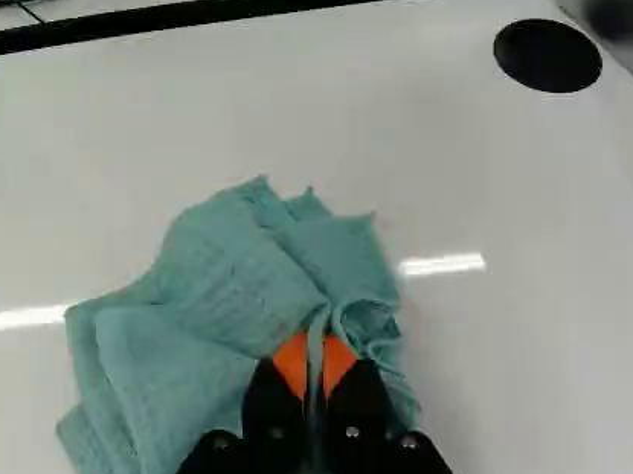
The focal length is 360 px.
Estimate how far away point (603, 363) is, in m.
0.212
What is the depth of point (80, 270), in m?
0.245
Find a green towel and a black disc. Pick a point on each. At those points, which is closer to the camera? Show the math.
Green towel: pixel (255, 267), depth ≈ 19.6 cm
Black disc: pixel (543, 54), depth ≈ 30.6 cm
Depths: 19.6 < 30.6
Closer to the camera: green towel
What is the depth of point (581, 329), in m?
0.220
